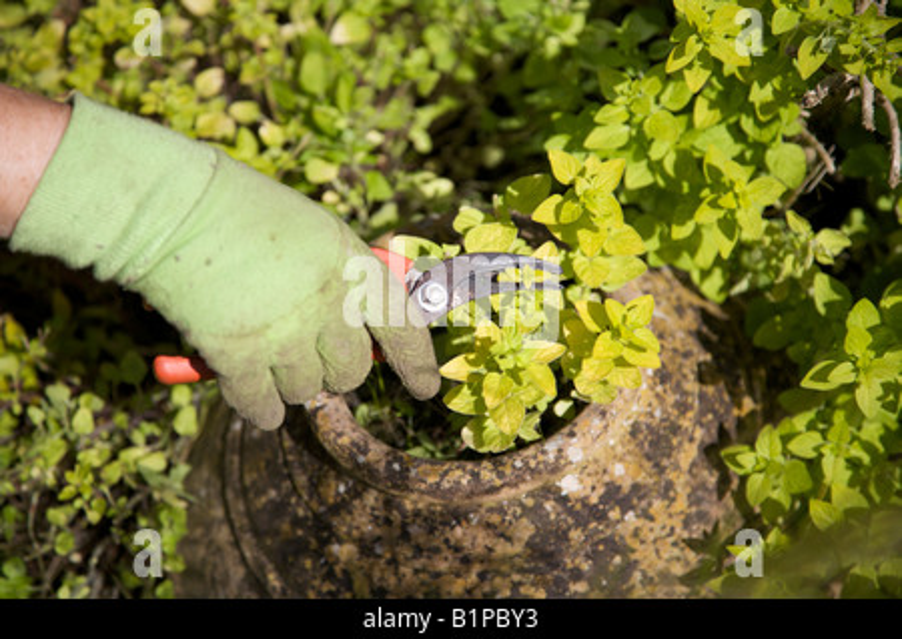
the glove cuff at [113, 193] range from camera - 19 in
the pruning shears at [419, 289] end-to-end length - 8 in
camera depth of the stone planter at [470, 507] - 20 in
